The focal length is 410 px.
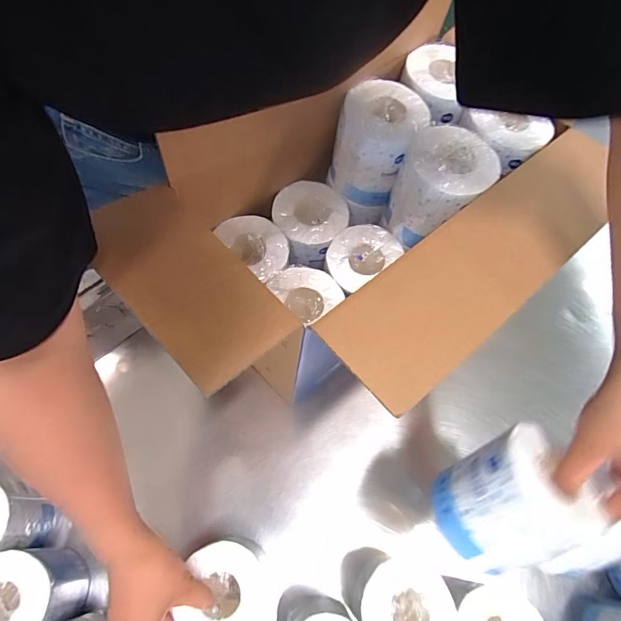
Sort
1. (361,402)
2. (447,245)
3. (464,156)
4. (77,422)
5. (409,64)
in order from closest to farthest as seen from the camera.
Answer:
1. (77,422)
2. (447,245)
3. (464,156)
4. (409,64)
5. (361,402)

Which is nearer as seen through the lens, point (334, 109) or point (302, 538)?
point (334, 109)

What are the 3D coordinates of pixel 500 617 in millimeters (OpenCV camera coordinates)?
(202, 326, 439)

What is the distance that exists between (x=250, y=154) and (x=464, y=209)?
0.755ft

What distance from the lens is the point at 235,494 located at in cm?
58.3

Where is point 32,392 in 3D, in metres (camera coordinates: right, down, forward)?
(-0.187, 0.055, 0.278)

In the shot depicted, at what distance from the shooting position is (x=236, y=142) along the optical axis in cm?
39.9

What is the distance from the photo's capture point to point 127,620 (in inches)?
14.52

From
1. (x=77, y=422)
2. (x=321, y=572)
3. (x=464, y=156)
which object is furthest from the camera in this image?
(x=321, y=572)

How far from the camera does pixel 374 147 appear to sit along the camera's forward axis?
0.458 meters

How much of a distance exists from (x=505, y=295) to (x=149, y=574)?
0.403m

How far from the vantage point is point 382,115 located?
18.71 inches

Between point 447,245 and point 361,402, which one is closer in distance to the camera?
point 447,245

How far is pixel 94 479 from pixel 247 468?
0.291 meters

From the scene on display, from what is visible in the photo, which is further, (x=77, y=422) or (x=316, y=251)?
(x=316, y=251)

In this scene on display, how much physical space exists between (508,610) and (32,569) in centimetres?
50.9

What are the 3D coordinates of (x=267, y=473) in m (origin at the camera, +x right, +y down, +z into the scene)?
(-0.061, 0.234, 0.592)

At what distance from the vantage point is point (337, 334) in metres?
0.336

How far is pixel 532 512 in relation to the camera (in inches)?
12.86

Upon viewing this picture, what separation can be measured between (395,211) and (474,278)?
0.166 m

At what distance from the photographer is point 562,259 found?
39.1 cm

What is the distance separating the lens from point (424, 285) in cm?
36.6
